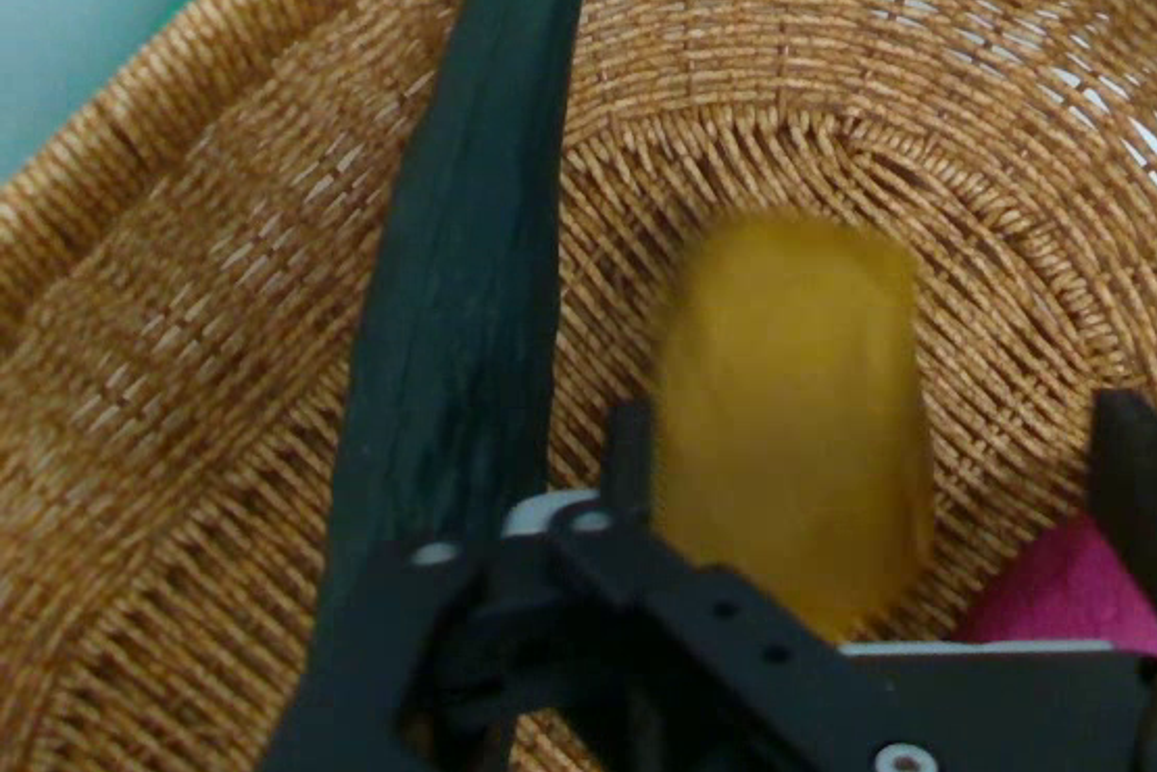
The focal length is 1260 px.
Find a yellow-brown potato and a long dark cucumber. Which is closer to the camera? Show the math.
Yellow-brown potato: at (793, 412), depth ≈ 26.7 cm
Long dark cucumber: at (470, 268), depth ≈ 20.5 cm
Comparison: 20.5 < 26.7
Closer to the camera: long dark cucumber
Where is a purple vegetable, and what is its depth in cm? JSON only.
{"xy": [1053, 595], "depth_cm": 24.7}
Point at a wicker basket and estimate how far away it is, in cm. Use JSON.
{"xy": [190, 99], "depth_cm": 23.8}
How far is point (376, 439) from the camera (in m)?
0.20
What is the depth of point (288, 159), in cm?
25.3
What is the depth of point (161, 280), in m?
0.25
